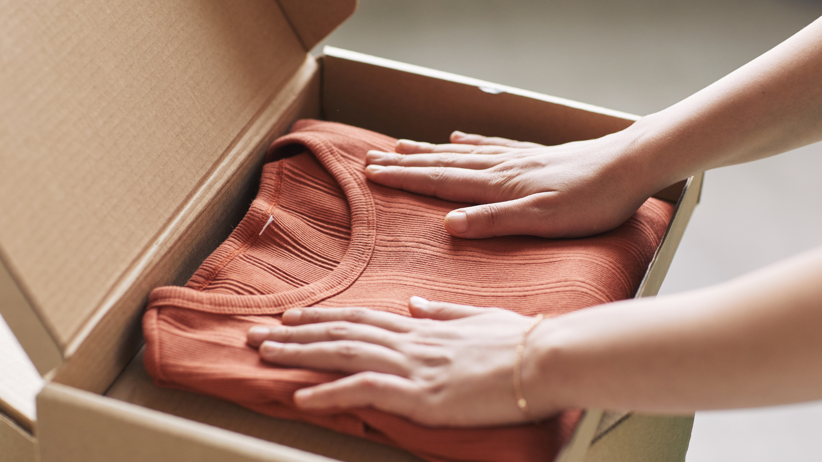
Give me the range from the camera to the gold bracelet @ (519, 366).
513 millimetres

